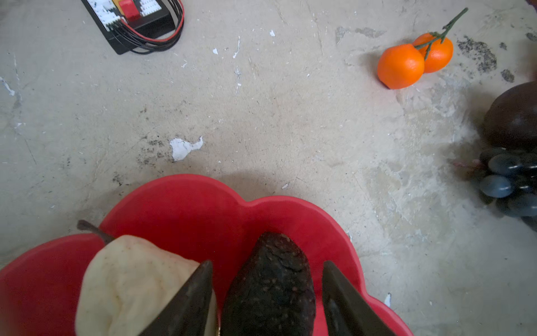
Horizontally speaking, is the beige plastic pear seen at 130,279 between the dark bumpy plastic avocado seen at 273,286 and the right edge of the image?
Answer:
no
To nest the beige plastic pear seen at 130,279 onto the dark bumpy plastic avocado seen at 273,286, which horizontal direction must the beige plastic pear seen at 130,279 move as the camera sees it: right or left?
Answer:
right
